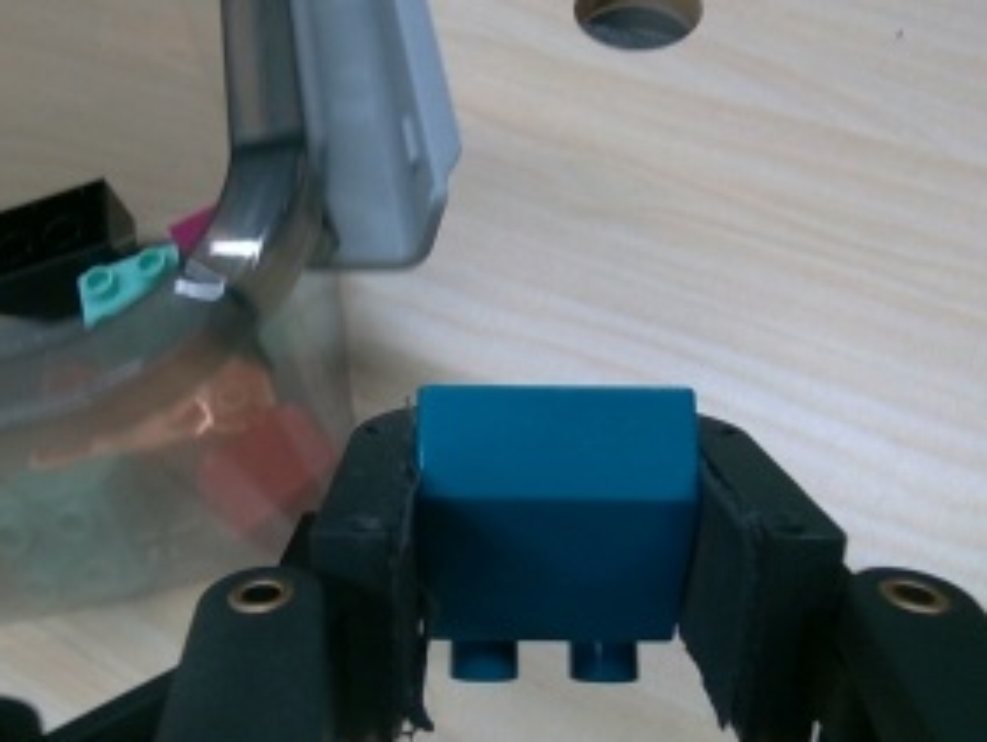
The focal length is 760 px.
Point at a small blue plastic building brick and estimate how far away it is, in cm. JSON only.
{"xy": [554, 519], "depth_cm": 8.7}
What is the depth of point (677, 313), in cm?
23.5
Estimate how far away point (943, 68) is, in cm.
27.2
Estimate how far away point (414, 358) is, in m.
0.24
